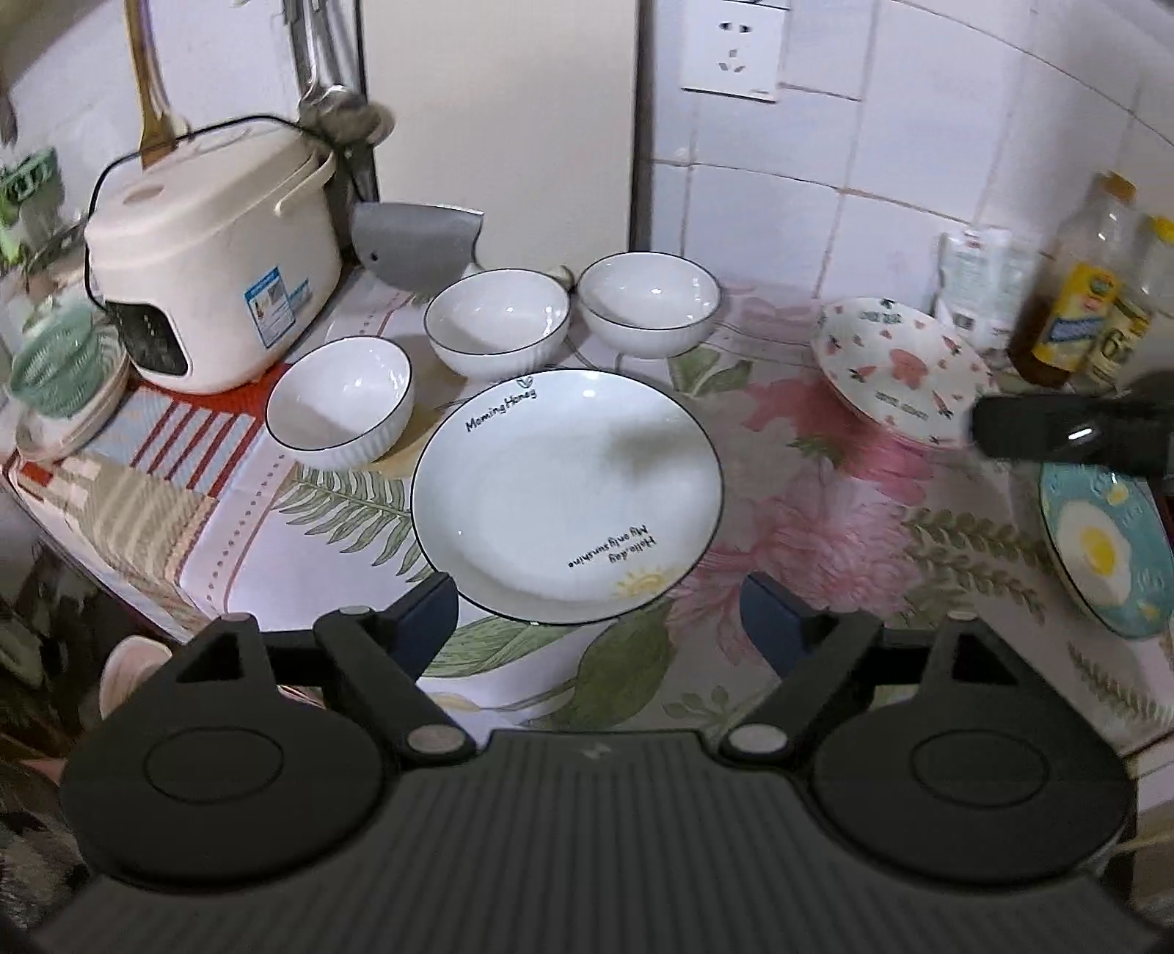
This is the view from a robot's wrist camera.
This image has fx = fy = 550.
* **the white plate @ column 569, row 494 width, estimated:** 20 cm.
